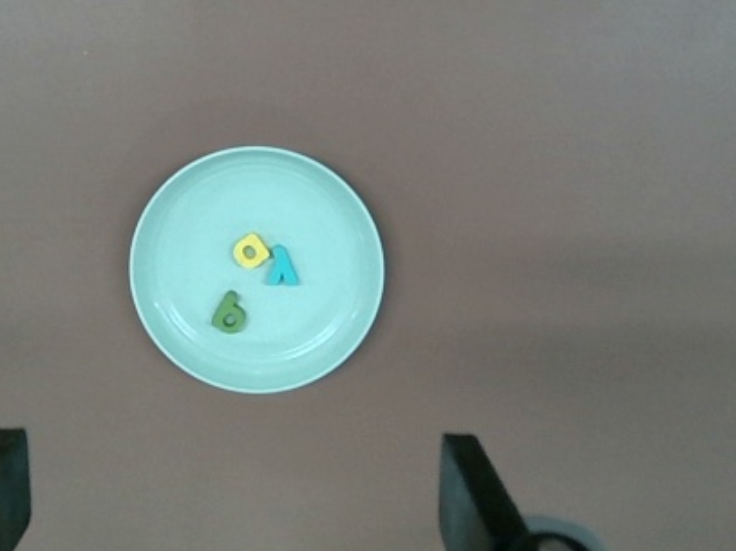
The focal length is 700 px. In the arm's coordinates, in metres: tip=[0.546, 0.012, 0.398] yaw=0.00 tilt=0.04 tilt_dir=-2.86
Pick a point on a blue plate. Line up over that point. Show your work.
Blue plate: at (279, 196)
Going straight down, the gripper lands at: (289, 206)
Offset right in the image ≈ -0.008 m
Offset up in the image ≈ 0.008 m
Image right, in the arm's axes = (cos(yaw), sin(yaw)) = (cos(0.00), sin(0.00)) = (1.000, 0.000)
Image up, in the arm's axes = (-sin(yaw), cos(yaw)) = (0.000, 1.000)
Move = offset right * image right + offset up * image up = -0.008 * (1.000, 0.000) + 0.008 * (0.000, 1.000) = (-0.008, 0.008) m
Goal = tip + move = (0.546, 0.012) + (-0.008, 0.008) = (0.538, 0.020) m
Length of the move = sqrt((-0.008)^2 + 0.008^2) = 0.011 m
Lined up already (within 0.02 m)? 0.011 < 0.02, so yes
